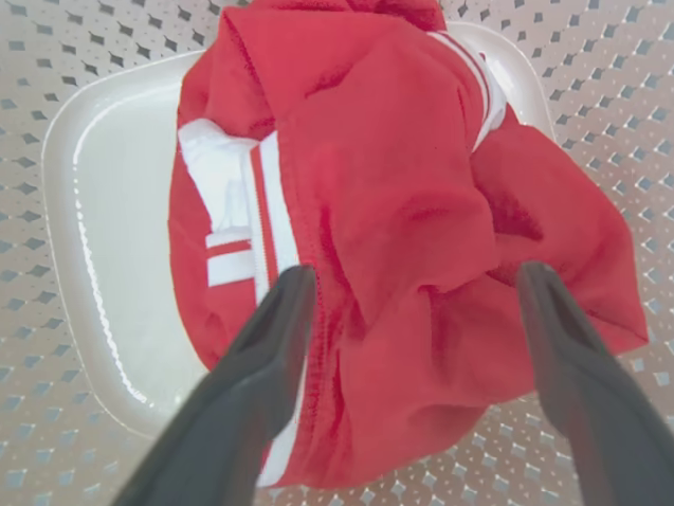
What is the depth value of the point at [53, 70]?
Roughly 25.0 cm

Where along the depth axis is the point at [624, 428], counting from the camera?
Roughly 6.3 cm

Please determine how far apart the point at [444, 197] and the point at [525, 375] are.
Roughly 5.9 cm

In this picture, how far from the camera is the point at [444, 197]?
Roughly 15.8 cm

